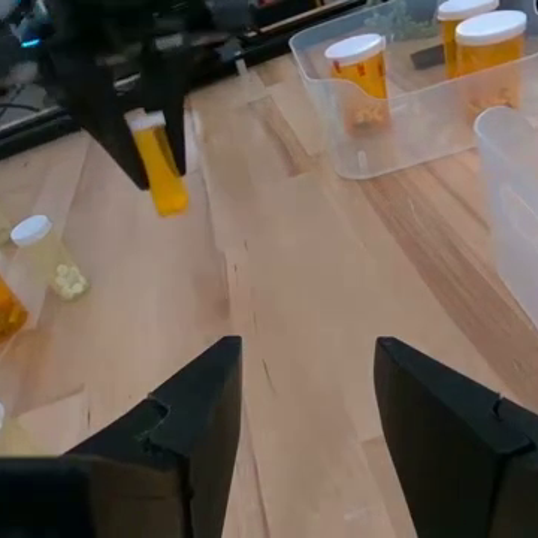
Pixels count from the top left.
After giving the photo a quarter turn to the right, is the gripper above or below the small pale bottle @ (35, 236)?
below
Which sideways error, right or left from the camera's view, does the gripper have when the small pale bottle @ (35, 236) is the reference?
right
